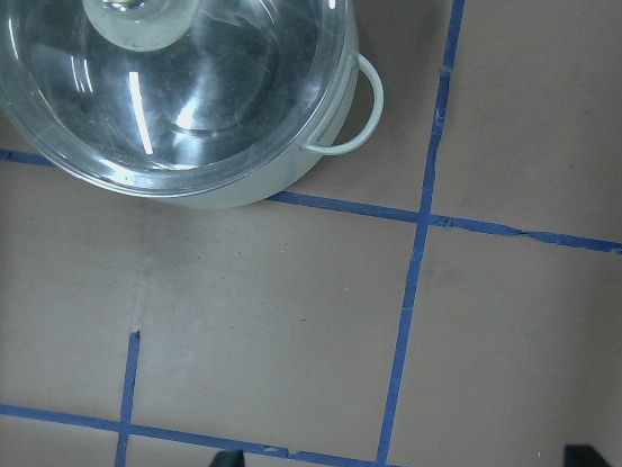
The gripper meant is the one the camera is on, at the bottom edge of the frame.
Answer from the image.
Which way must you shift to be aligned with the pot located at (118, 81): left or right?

Left.

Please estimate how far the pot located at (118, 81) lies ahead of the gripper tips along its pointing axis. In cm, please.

23.5cm.

